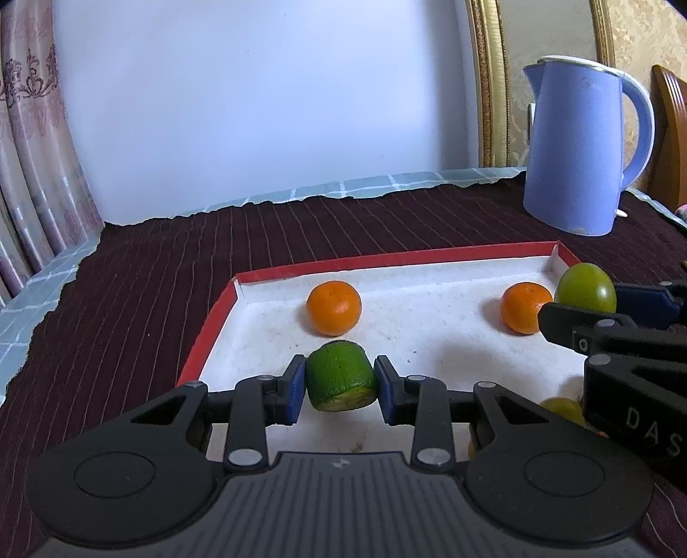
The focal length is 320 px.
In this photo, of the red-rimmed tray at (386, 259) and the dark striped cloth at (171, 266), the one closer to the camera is the red-rimmed tray.
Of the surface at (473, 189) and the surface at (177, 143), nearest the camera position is the surface at (473, 189).
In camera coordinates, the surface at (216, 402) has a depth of 9.1 cm.
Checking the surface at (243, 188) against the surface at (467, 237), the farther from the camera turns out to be the surface at (243, 188).
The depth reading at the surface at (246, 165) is 80.5 cm.
